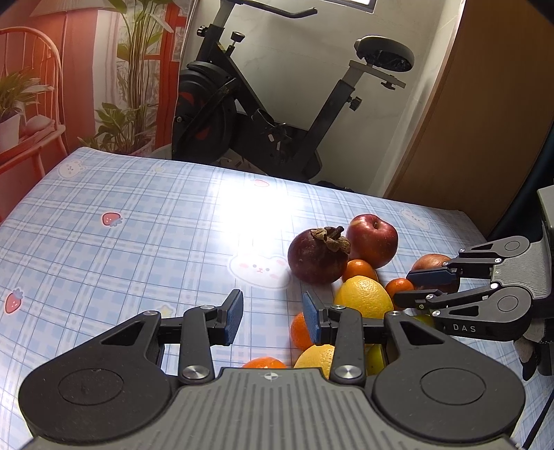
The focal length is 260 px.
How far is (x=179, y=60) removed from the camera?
79.5 cm

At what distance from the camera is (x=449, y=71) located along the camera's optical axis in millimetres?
376

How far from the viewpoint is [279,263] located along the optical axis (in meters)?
0.285

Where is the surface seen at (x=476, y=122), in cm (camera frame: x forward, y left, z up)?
(40.8, -45.9, 25.6)

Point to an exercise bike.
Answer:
(263,114)

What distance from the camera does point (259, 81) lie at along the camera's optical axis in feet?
3.677

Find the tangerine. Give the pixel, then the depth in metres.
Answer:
(398, 286), 0.248 metres

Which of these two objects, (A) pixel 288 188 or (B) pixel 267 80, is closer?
(A) pixel 288 188

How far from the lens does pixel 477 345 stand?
0.242 meters

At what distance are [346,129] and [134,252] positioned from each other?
1.138m

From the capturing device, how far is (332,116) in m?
0.839

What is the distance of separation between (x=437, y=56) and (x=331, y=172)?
2.623ft

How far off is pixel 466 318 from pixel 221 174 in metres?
0.375

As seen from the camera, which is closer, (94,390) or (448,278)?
(94,390)

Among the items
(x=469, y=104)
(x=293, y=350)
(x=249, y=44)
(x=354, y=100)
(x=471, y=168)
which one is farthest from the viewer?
(x=249, y=44)

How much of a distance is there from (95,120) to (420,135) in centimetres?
92.9

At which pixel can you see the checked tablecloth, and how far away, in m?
[138,235], 0.267 m

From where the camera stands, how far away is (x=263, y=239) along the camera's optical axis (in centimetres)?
30.9

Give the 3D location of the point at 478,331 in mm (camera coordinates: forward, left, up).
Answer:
(136, -150, -70)

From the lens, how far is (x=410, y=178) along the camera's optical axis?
557 mm
